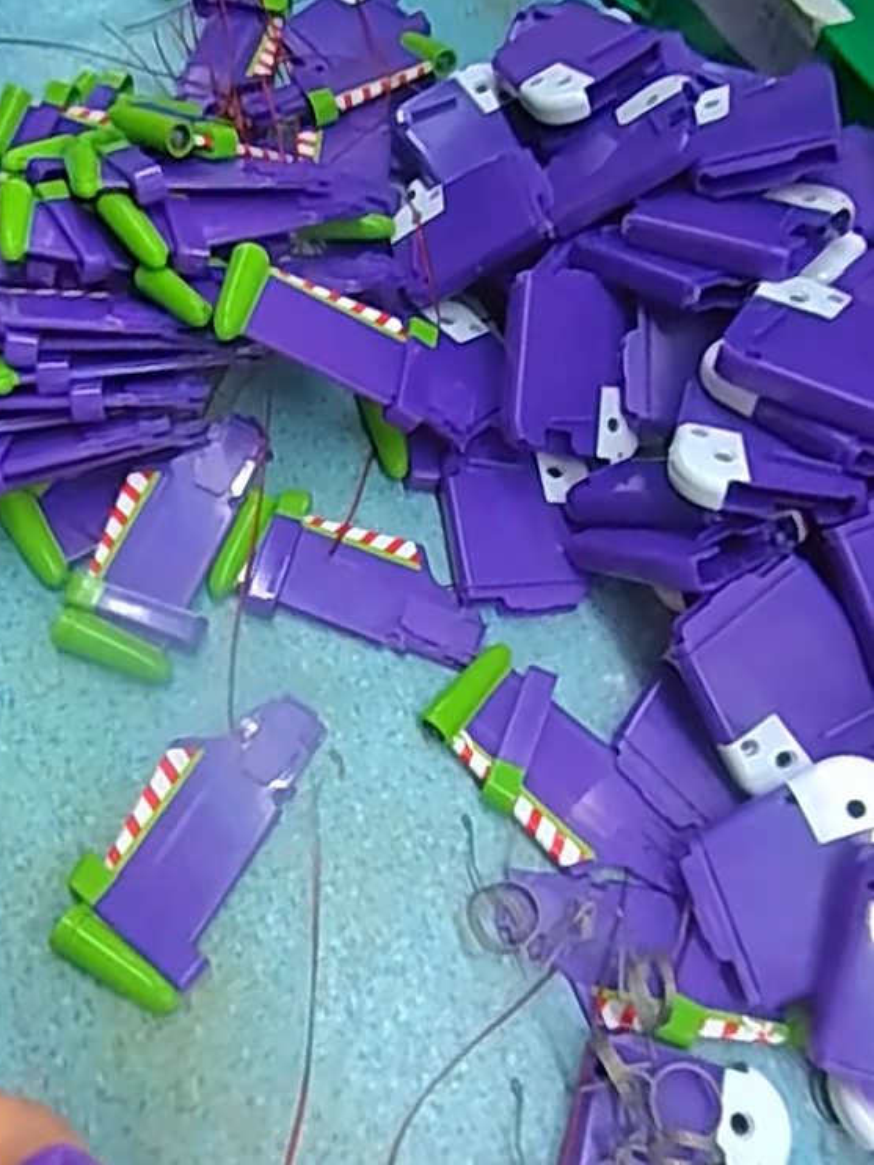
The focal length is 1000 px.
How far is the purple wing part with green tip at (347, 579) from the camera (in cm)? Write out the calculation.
Edge pixels: (228, 531), (485, 629)
Actual size ≈ 9.0 cm
Apparent size = √((485 - 228)² + (629 - 531)²) = 275 px
Distance = focal length × actual size / apparent size = 1000 × 9.0 / 275 = 32.7 cm
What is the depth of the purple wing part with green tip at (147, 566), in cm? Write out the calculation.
Edge pixels: (233, 418), (135, 679)
Actual size ≈ 9.2 cm
Apparent size = √((233 - 135)² + (679 - 418)²) = 279 px
Distance = focal length × actual size / apparent size = 1000 × 9.2 / 279 = 33.0 cm
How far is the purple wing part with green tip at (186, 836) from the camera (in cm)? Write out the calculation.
Edge pixels: (285, 696), (129, 1000)
Actual size ≈ 9.8 cm
Apparent size = √((285 - 129)² + (1000 - 696)²) = 342 px
Distance = focal length × actual size / apparent size = 1000 × 9.8 / 342 = 28.7 cm
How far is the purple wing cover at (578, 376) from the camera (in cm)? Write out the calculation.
Edge pixels: (564, 264), (564, 456)
Actual size ≈ 6.3 cm
Apparent size = 456 - 264 = 192 px
Distance = focal length × actual size / apparent size = 1000 × 6.3 / 192 = 32.8 cm
